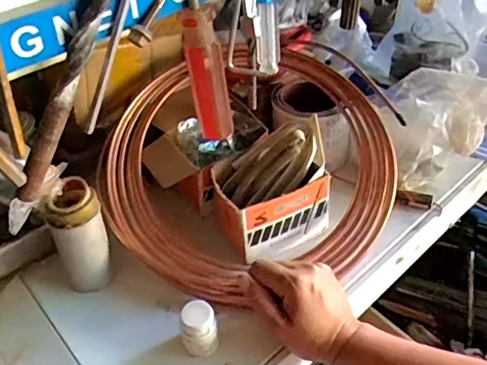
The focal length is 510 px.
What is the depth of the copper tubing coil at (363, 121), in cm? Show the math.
Edges: (96, 178), (397, 178)
Physical size ≈ 36.5 cm
Size in the image = 397 - 96 = 301 px
Distance from the camera = focal length · physical size / size in the image = 510 · 36.5 / 301 = 61.8 cm
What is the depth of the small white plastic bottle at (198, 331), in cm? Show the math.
Edges: (199, 299), (198, 357)
Physical size ≈ 5.6 cm
Size in the image = √((199 - 198)² + (357 - 299)²) = 58 px
Distance from the camera = focal length · physical size / size in the image = 510 · 5.6 / 58 = 49.2 cm
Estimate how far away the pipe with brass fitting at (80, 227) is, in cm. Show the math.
Edges: (61, 179), (97, 290)
Physical size ≈ 13.0 cm
Size in the image = √((97 - 61)² + (290 - 179)²) = 117 px
Distance from the camera = focal length · physical size / size in the image = 510 · 13.0 / 117 = 56.7 cm
